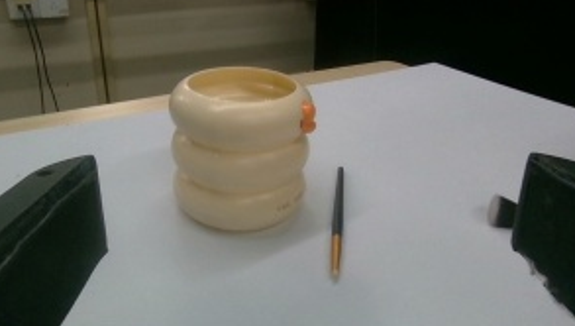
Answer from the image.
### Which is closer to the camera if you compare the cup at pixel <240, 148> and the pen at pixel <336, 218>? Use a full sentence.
Of the two, the cup at pixel <240, 148> and the pen at pixel <336, 218>, the one nearest the camera is the cup.

